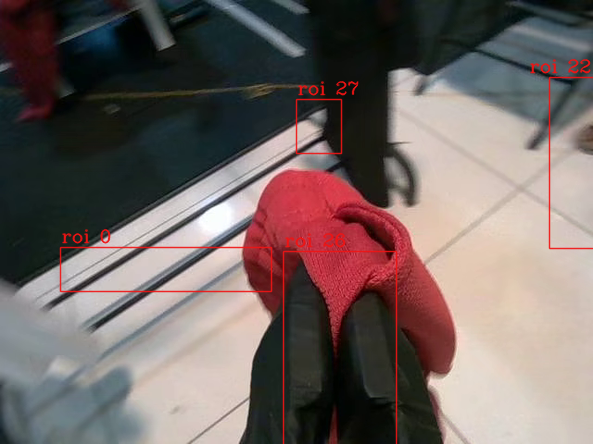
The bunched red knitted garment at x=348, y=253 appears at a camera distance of 7.9 centimetres.
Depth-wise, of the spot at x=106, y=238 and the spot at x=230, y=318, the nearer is the spot at x=230, y=318.
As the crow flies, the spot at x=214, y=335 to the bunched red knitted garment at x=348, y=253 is 85.8 centimetres.
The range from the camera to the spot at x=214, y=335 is 87.2 centimetres.
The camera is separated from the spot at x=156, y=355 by 86.8 centimetres.
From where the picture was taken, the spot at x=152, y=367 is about 85.5 centimetres away.
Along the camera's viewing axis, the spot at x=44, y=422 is 83.4 centimetres out.
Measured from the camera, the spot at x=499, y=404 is 73.5 centimetres away.
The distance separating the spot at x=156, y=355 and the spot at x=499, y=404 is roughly 73.4 centimetres.
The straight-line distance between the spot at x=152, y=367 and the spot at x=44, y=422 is 25.4 centimetres.
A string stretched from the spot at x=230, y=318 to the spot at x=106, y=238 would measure 46.3 centimetres.
